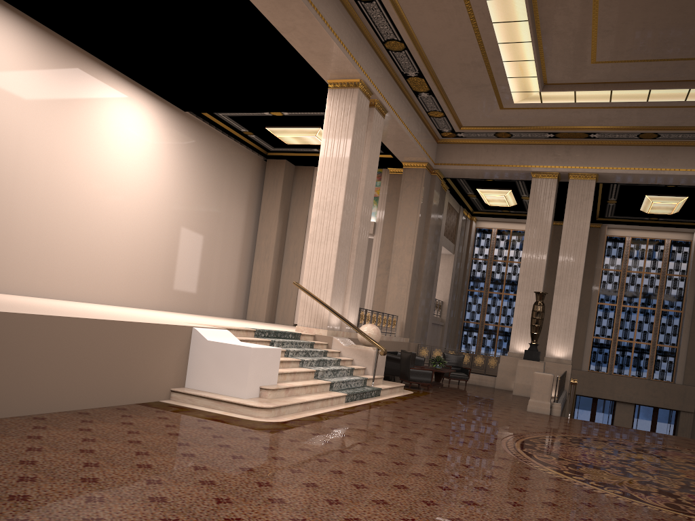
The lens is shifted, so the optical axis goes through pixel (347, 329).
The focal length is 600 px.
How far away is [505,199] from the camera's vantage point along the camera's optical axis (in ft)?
68.4

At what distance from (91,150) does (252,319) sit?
784cm

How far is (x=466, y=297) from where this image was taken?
2527 centimetres

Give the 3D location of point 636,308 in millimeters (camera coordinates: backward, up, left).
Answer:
(-22871, 795, -11072)

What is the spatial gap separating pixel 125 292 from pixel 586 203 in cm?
1265

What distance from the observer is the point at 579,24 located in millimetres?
11244

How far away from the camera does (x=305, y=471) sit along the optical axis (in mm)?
4982

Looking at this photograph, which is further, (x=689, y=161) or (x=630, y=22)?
(x=689, y=161)

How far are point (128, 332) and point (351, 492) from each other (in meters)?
3.62

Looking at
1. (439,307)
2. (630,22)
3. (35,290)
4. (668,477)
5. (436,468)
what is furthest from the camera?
(439,307)

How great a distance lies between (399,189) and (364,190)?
565 centimetres

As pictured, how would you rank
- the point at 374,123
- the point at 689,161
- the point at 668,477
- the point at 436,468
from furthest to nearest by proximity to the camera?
1. the point at 689,161
2. the point at 374,123
3. the point at 668,477
4. the point at 436,468

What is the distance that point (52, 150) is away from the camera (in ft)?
40.6

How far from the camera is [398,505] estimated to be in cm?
436

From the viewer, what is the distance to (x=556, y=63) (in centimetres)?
1290

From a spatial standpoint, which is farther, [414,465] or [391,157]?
[391,157]

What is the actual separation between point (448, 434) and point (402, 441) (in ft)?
3.96

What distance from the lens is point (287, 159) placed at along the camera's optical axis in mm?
19542

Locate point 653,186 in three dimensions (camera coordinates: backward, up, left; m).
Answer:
(-17.74, 4.22, -9.09)

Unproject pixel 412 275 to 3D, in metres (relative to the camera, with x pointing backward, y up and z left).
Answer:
(-17.98, 1.62, -1.97)

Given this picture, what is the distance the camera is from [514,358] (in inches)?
672

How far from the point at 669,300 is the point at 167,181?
18354 mm
